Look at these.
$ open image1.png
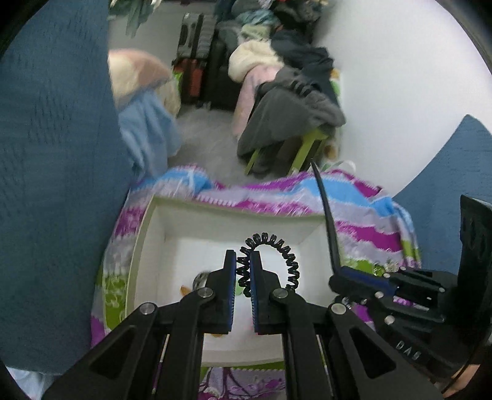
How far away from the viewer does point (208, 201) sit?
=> About 35.0 cm.
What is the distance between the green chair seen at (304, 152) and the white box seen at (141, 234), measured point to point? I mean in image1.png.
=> About 74.1 cm.
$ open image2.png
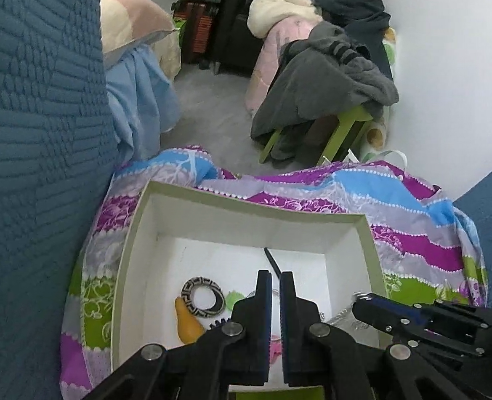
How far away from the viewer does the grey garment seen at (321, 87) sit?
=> About 71.1 cm.
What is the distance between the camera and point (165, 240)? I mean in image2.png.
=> About 31.9 cm.
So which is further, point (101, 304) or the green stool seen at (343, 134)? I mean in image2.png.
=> The green stool seen at (343, 134).
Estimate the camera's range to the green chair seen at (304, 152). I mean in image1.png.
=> About 76.2 cm.
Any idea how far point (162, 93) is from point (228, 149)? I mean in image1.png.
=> About 68.8 cm.
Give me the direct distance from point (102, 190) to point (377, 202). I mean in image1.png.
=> About 66.5 cm.
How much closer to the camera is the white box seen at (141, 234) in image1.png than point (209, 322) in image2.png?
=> 8.8 cm.
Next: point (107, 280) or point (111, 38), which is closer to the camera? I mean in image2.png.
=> Point (107, 280).
